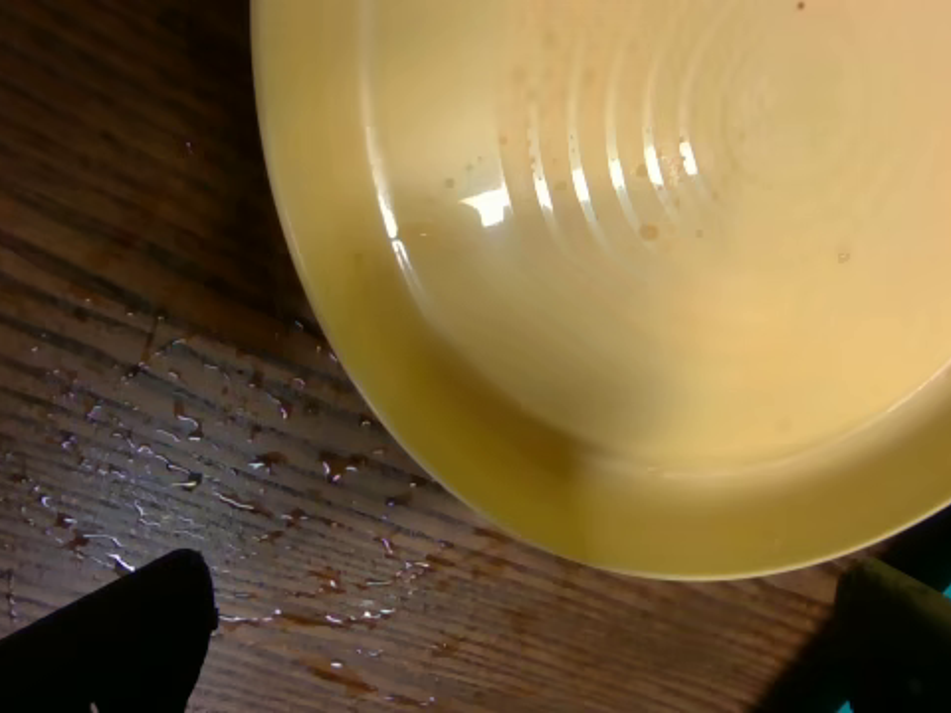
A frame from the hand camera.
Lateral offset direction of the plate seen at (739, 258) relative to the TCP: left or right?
right
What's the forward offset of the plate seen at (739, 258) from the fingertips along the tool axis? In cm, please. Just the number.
6.3
